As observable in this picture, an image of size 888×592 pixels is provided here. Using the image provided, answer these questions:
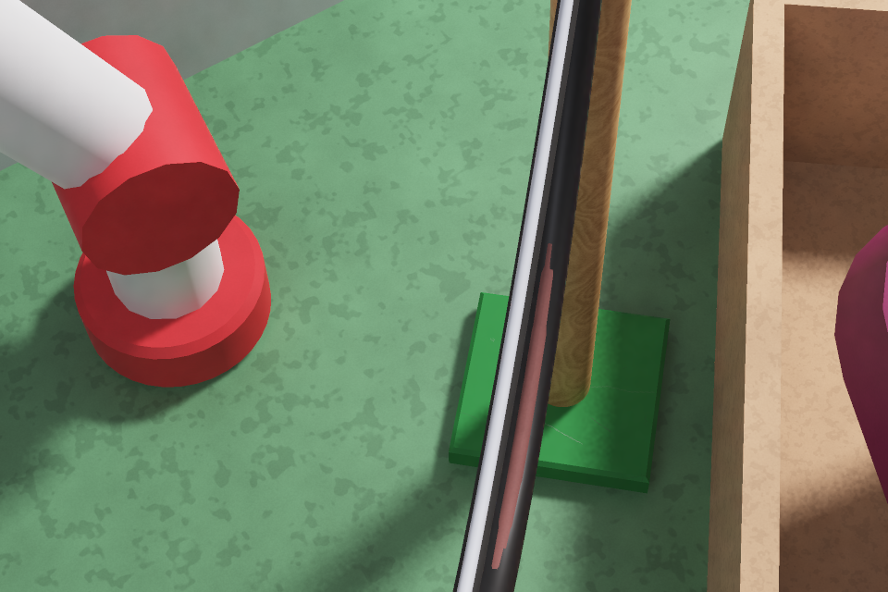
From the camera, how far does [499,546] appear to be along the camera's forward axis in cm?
45.6

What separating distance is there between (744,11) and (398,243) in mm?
241

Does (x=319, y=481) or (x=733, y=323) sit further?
(x=319, y=481)

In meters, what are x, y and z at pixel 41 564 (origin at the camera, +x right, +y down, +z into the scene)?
(-0.182, 0.121, 0.725)

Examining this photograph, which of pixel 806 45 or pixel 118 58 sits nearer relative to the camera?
pixel 118 58

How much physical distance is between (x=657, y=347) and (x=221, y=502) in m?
0.216

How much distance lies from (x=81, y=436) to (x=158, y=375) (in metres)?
0.047

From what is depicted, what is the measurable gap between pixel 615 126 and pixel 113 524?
1.026 feet

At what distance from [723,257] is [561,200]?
0.293m

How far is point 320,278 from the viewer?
80.1 centimetres

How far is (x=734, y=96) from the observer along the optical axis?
787 mm

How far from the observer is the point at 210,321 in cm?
74.9

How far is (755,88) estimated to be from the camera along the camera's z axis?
0.705m

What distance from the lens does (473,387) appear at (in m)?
0.750

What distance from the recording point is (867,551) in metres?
0.714

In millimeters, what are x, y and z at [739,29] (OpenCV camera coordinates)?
(162, -146, 880)

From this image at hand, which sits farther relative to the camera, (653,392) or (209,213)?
(653,392)

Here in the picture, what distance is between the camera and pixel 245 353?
0.773 m

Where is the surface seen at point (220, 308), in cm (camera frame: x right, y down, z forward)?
(-10.5, 0.6, 75.2)

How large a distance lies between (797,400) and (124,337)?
1.037 ft

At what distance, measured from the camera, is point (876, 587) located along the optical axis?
27.77 inches
